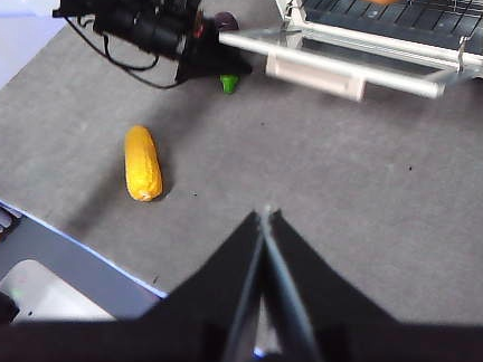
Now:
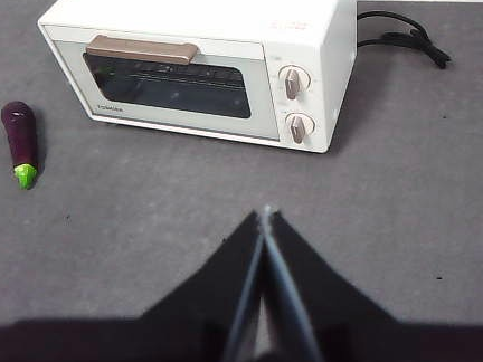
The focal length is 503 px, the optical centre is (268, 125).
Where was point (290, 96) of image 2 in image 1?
out of view
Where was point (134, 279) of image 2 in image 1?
[318, 191]
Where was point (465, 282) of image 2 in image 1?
out of view
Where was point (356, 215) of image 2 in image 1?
out of view
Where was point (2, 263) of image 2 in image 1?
[206, 156]
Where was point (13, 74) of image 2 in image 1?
out of view
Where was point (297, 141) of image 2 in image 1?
out of view
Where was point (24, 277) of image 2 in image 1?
[223, 171]
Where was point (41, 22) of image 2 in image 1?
out of view
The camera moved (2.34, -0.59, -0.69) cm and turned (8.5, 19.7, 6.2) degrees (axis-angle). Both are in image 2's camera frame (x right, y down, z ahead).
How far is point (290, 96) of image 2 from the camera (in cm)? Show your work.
In image 1: out of view, so can't triangulate
Depth by eye ≈ 58.3 cm
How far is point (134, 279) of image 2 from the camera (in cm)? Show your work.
In image 1: (318, 191)
Lens distortion: small
With the camera's turn undone = (318, 191) rotated by (-8.5, -19.7, -6.2) degrees = (153, 276)
Disparity in x = 153 - 134 = 19 px
Pixels from centre = 153 - 268 = -115 px
Depth = (focal length * move right - pixels from centre * move ahead) / disparity = (503 * 2.34 - (-115) * (-0.69)) / 19 = (1177.02 - 79.35) / 19 = 1097.67 / 19 = 57.8 cm
